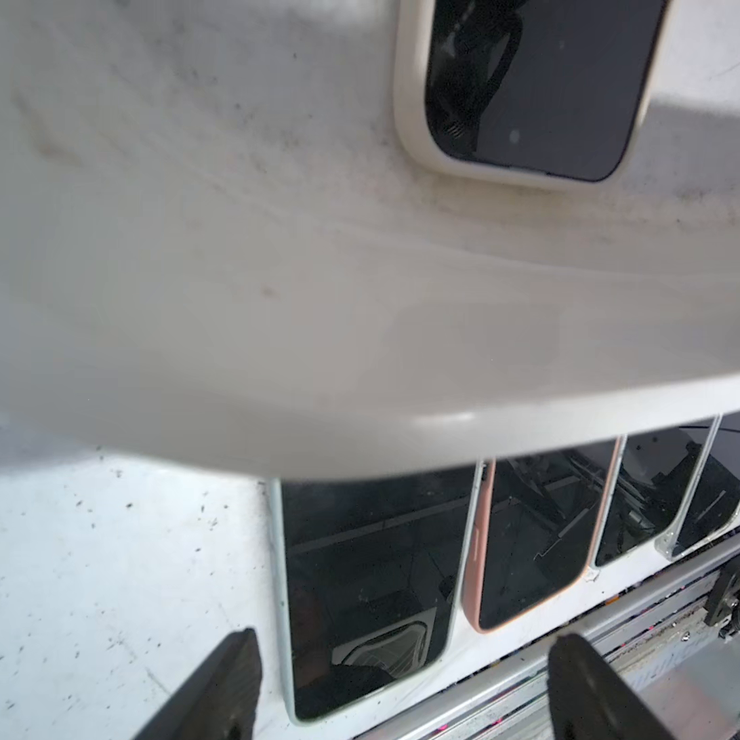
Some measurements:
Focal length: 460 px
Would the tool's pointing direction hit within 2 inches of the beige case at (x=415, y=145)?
Nope
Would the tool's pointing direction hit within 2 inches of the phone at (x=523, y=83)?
Nope
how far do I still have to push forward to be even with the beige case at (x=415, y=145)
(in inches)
2.5 inches
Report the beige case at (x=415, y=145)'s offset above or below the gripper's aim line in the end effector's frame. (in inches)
Up: 3.5 inches
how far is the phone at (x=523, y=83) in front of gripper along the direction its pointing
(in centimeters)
7.5 centimeters
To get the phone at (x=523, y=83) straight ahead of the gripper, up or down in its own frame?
Up
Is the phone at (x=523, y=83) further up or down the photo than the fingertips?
Up
